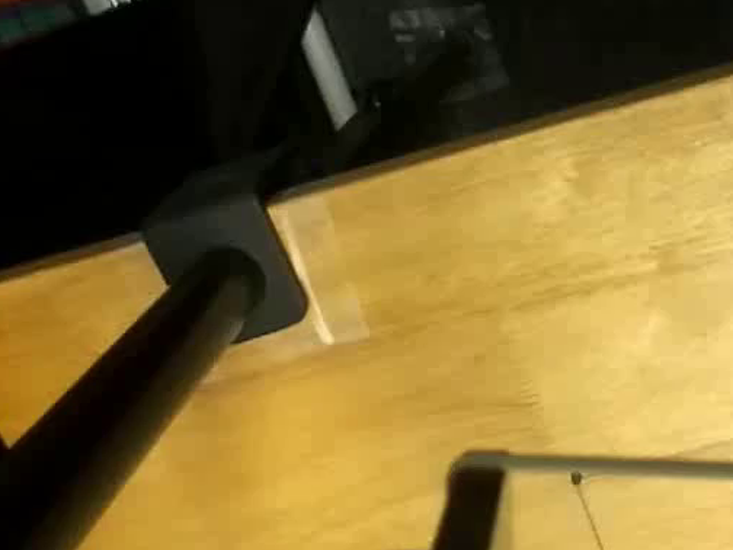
Input: What distance is the point at (707, 60) from the camera at?
1) 514.0 centimeters 2) 126.4 centimeters 3) 254.9 centimeters 4) 1036.4 centimeters
Output: 2
Input: What distance is the point at (341, 88) from the camera at?
1) 39.6 centimeters 2) 134.2 centimeters 3) 72.9 centimeters
Output: 2
Input: What distance is the point at (438, 457) from the camera at?
1) 91.4 centimeters 2) 44.3 centimeters 3) 63.6 centimeters 4) 30.8 centimeters
Output: 2
Input: What distance is the point at (215, 466) from the camera at?
1) 19.1 centimeters 2) 46.6 centimeters 3) 29.8 centimeters 4) 12.2 centimeters
Output: 2
Input: What distance is the point at (608, 175) from the camera at?
1) 70.5 centimeters 2) 38.5 centimeters
Output: 2
Input: What distance is the point at (247, 26) from the camera at?
1) 130.3 centimeters 2) 70.6 centimeters
Output: 1
Input: How far is the point at (554, 157) from where the picture was taken?
1) 79.0 centimeters 2) 38.8 centimeters
Output: 2
